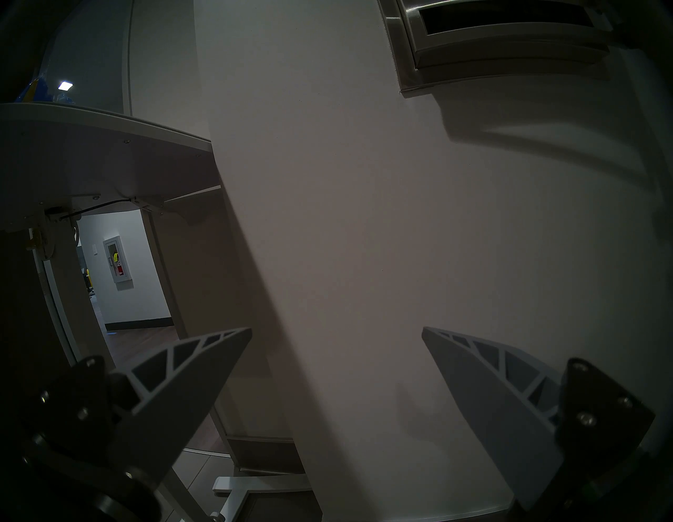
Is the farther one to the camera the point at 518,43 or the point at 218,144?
the point at 218,144

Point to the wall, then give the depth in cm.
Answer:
[336,330], 39.4 cm

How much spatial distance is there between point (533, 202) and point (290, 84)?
368 millimetres

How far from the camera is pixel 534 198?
1.017 feet

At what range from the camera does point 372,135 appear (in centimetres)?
32.7

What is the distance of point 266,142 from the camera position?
1.148ft

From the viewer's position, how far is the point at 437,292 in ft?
1.173

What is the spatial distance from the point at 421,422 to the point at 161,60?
43.79 inches

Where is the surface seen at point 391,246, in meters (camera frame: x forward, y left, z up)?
(0.354, -0.078, 0.022)

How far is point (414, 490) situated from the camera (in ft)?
1.453

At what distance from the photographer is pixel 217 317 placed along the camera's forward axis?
75.2 centimetres

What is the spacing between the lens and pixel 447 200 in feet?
1.083

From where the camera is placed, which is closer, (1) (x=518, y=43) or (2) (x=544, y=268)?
(1) (x=518, y=43)

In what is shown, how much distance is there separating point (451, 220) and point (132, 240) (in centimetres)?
335.0

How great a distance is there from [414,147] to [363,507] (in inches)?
27.77

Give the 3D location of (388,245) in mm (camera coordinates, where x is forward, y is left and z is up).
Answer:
(355, -74, 23)

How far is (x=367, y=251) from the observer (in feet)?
1.184

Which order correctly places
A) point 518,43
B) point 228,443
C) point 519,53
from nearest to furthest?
point 518,43
point 519,53
point 228,443
